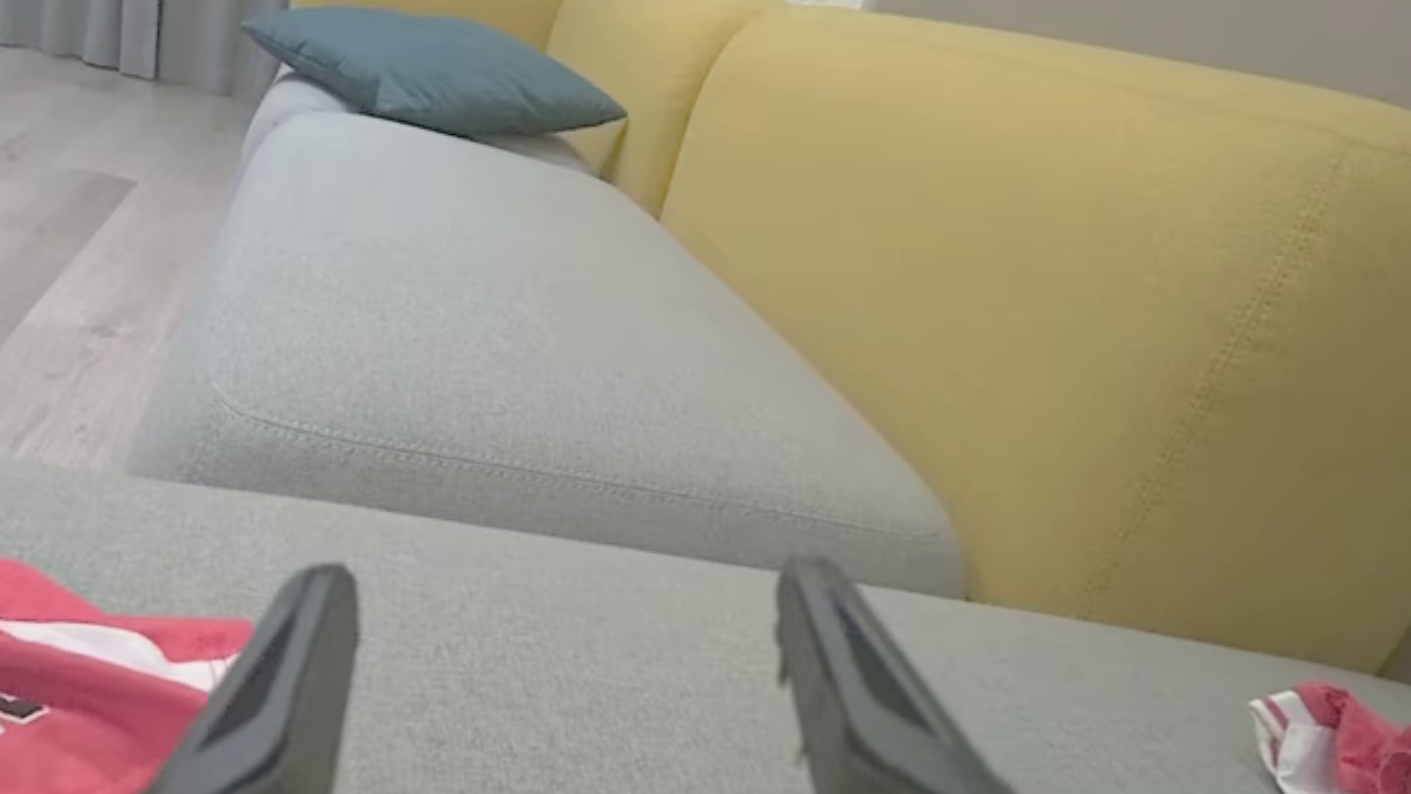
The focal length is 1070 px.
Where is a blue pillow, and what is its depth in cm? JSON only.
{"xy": [436, 75], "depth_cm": 163.6}
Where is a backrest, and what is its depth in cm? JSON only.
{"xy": [1184, 294], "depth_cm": 67.3}
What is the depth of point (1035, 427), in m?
0.770
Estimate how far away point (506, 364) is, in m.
0.717
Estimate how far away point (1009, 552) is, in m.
0.777
